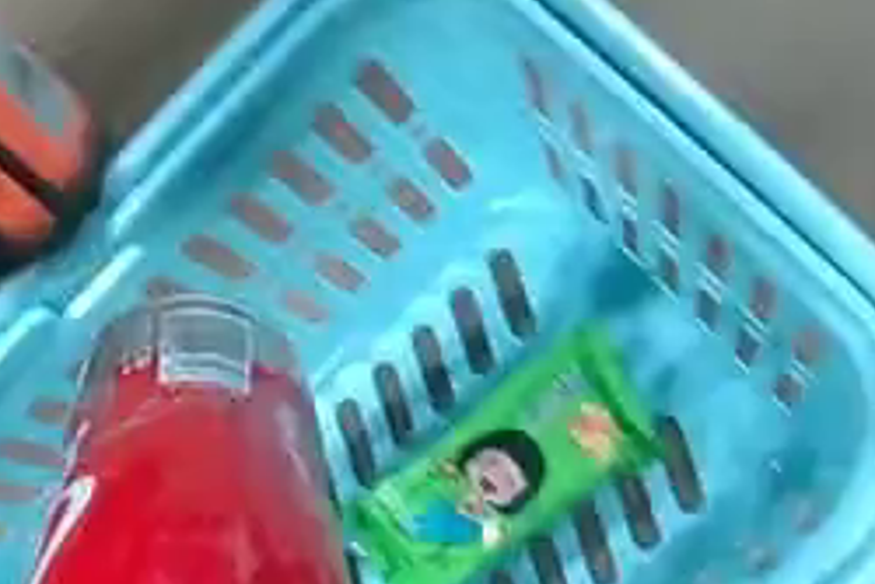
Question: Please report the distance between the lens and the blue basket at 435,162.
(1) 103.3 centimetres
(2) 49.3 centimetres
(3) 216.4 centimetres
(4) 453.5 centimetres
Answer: 2

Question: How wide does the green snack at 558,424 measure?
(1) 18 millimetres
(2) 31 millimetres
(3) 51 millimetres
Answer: 3

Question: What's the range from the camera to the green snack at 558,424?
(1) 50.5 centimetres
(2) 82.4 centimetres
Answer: 1

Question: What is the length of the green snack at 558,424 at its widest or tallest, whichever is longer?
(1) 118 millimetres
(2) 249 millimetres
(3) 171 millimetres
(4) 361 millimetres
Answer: 1

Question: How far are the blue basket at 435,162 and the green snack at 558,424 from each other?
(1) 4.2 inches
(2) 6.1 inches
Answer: 1

